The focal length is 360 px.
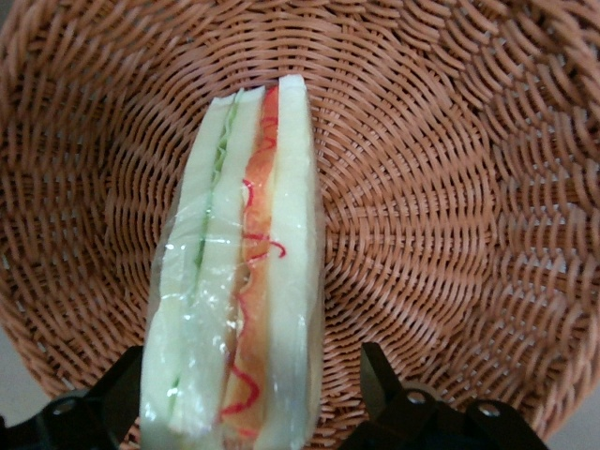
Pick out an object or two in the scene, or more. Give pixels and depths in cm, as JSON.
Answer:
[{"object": "sandwich", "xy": [239, 280], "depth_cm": 11.3}]

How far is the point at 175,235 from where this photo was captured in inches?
4.99

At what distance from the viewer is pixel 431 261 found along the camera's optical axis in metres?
0.190

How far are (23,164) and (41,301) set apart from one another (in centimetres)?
7.0

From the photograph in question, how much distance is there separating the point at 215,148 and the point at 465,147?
0.119 m

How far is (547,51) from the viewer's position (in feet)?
0.444

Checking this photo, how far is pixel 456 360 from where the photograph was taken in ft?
0.631

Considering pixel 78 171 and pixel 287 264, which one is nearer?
pixel 287 264

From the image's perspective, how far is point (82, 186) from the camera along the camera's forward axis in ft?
0.649

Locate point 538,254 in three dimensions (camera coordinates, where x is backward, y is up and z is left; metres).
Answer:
(-0.166, -0.011, -0.108)

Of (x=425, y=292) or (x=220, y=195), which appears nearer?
(x=220, y=195)

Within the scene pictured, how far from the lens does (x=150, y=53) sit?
0.592 feet

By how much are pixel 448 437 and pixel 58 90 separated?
208 mm

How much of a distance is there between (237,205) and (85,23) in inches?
4.47

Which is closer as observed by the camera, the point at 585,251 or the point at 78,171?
the point at 585,251

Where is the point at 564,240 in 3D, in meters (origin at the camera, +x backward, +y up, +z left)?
(-0.155, -0.005, -0.113)

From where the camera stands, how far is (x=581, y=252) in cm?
14.9

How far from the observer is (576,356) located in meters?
0.149
